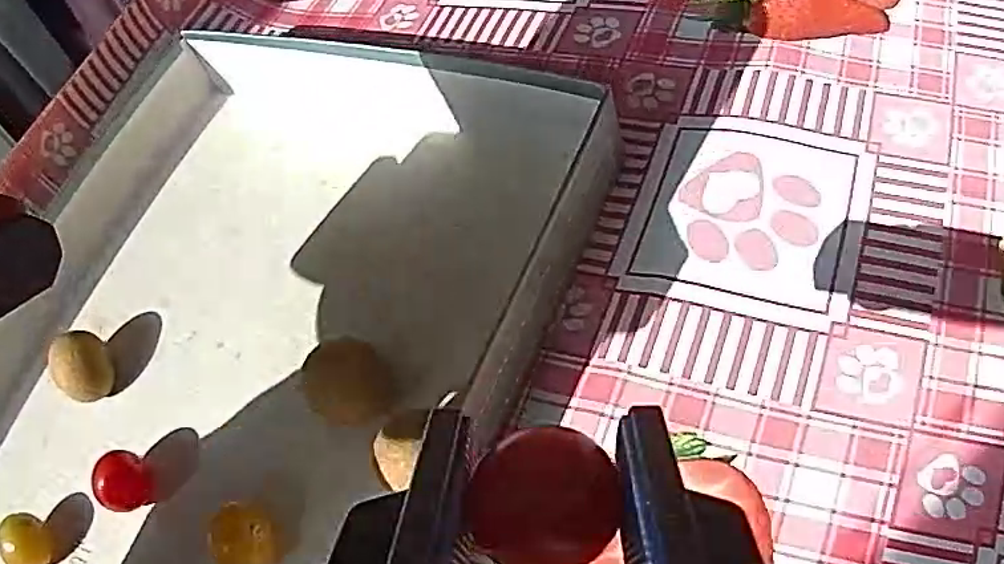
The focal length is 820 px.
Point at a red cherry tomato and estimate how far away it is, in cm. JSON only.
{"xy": [542, 499], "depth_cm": 10.8}
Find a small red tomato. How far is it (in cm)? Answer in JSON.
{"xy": [121, 482], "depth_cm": 22.7}
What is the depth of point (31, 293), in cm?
15.9
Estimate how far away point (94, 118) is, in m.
0.331
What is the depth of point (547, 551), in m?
0.107
